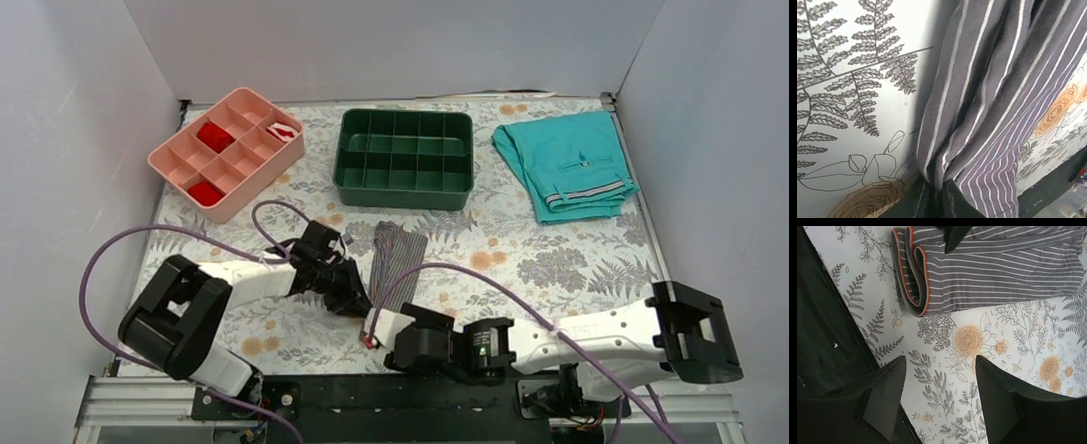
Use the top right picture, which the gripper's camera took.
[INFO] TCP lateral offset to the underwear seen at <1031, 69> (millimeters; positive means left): -36
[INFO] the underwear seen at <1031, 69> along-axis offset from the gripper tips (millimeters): 13
